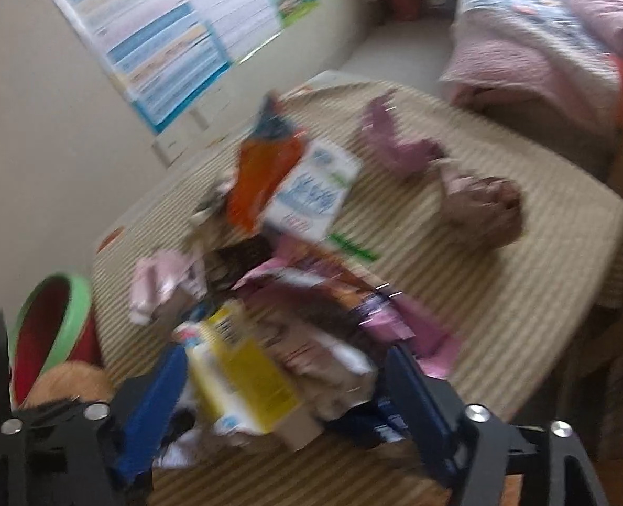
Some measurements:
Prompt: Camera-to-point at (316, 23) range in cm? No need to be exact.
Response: 129cm

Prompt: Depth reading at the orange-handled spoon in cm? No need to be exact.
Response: no orange-handled spoon in this image

